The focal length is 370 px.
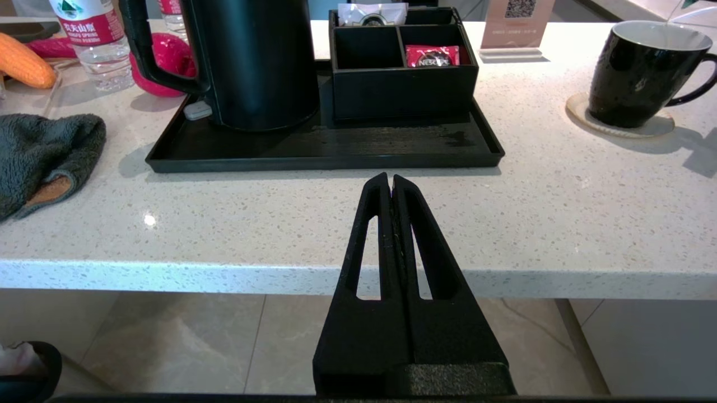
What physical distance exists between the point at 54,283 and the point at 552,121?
544 mm

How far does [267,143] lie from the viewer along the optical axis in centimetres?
40.2

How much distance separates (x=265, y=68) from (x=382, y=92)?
0.129m

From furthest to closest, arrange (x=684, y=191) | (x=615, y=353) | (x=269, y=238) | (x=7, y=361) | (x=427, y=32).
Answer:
(x=615, y=353), (x=7, y=361), (x=427, y=32), (x=684, y=191), (x=269, y=238)

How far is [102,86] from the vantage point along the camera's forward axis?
0.492 meters

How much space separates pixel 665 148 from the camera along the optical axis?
0.399m

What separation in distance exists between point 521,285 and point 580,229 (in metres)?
0.077

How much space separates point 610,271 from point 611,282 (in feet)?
0.046

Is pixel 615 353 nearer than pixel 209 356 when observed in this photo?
Yes

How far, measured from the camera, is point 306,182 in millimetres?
359

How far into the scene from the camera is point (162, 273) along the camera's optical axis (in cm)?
29.6

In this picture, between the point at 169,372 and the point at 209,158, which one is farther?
the point at 169,372

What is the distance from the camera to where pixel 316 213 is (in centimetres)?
32.9

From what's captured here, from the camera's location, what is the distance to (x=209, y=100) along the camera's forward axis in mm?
394

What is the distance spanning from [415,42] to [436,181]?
0.206 m

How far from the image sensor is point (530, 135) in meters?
0.420

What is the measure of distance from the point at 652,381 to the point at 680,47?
0.785 m

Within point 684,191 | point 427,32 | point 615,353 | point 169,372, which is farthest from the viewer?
point 169,372

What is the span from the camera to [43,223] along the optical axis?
0.321 m

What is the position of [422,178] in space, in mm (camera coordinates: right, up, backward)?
(63, 28, -364)

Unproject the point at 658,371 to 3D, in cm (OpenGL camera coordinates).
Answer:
(67.1, -37.3, -80.1)

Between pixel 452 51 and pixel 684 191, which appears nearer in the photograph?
pixel 684 191

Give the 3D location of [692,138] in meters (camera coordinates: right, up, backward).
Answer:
(0.381, 0.077, -0.409)
